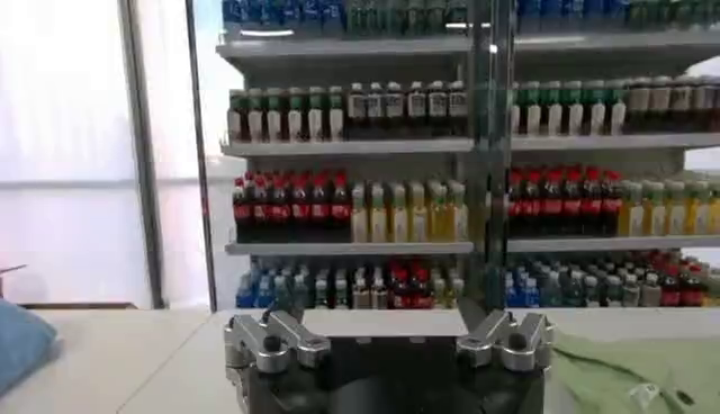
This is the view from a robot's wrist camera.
How far is the spot at <200, 245> from where the picture was taken?

I'd say 2.02 metres.

Depth comparison between the spot at <385, 129> and the spot at <555, 324>: which is farther?

The spot at <385, 129> is deeper.

Given 4 metres, is the spot at <88, 255> nearer the camera than that?

Yes.

How far is the spot at <53, 318> from me, looking through this camera?

0.62 metres, roughly.

Camera distance of the spot at <99, 79>?

Somewhere near 1.89 metres.

